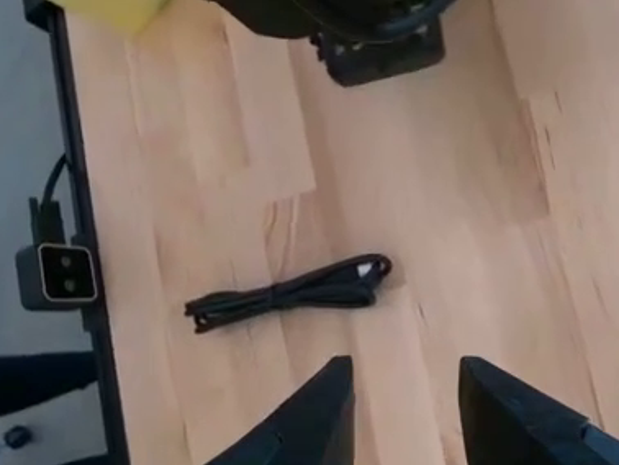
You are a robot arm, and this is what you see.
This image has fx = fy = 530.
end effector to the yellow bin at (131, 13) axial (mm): 357
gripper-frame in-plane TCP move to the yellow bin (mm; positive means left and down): +189, -110
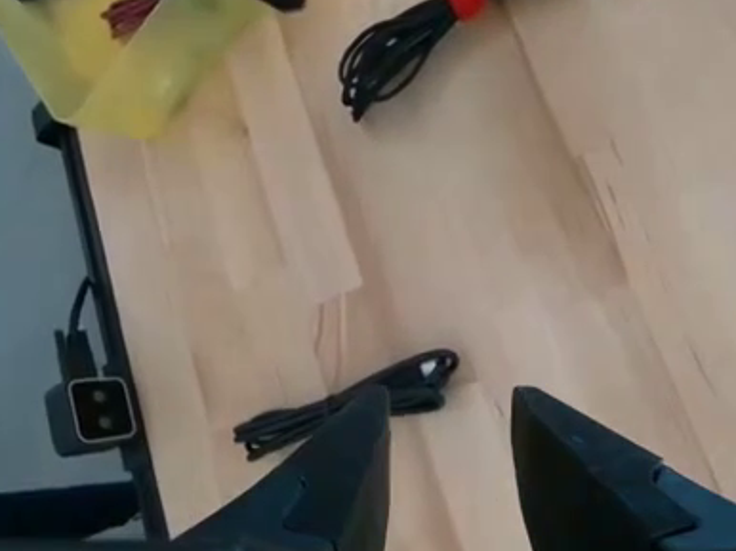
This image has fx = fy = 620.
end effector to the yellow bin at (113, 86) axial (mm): 334
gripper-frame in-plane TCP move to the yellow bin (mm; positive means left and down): +200, -48
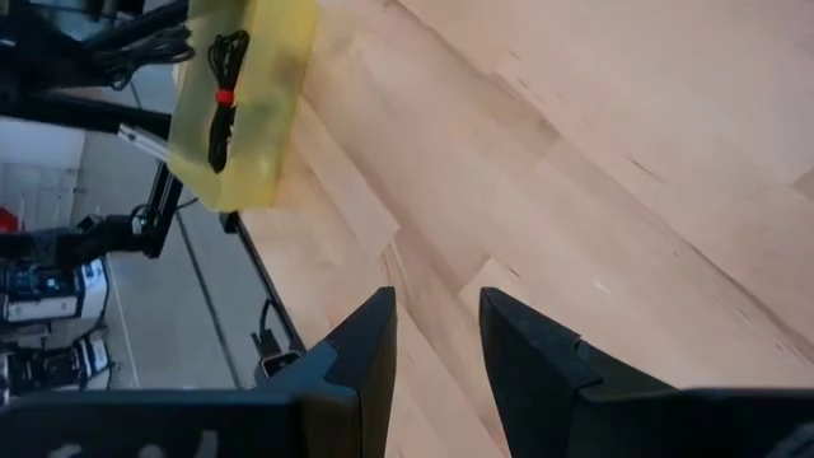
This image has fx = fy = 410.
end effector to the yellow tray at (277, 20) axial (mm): 368
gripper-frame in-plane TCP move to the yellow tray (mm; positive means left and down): +139, -111
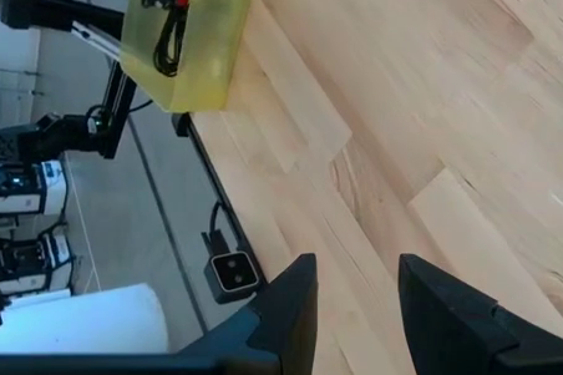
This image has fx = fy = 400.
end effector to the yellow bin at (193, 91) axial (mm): 373
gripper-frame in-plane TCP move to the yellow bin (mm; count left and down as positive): +159, -11
